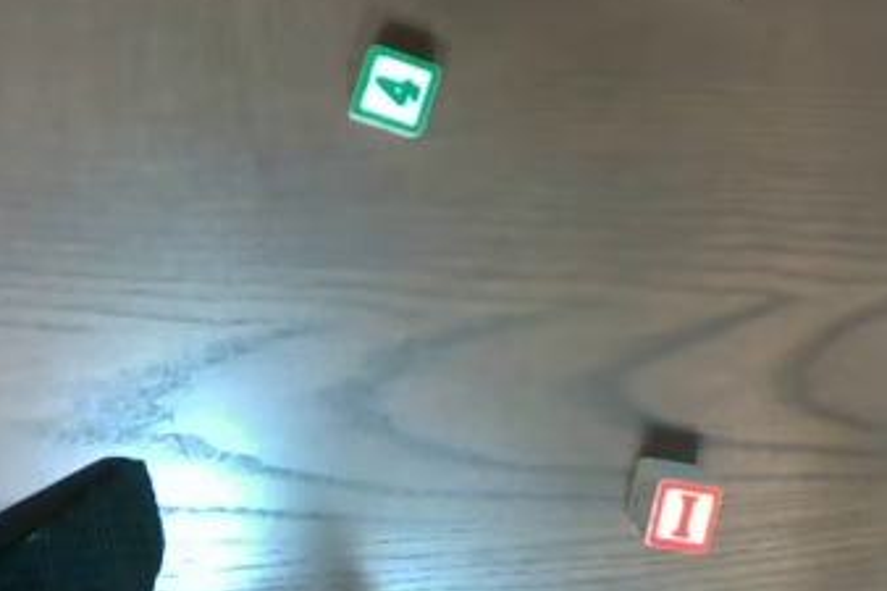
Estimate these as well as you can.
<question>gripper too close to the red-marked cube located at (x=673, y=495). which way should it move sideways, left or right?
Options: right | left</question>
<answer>left</answer>
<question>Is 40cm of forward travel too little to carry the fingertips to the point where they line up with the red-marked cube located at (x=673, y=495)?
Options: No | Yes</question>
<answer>No</answer>
